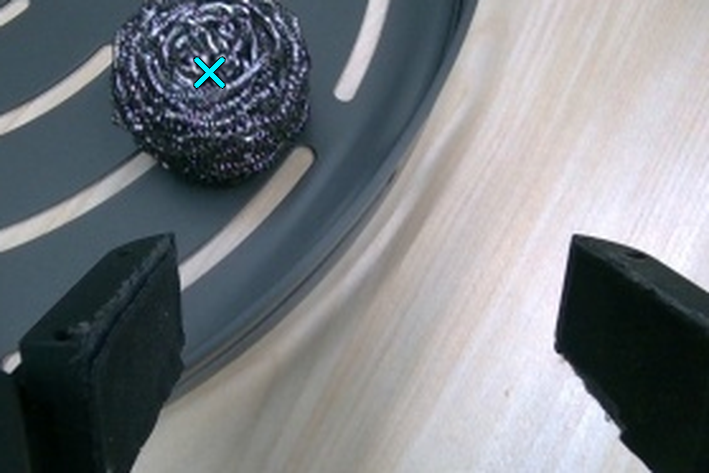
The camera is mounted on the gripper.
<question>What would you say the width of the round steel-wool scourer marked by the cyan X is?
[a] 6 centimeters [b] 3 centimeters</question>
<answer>a</answer>
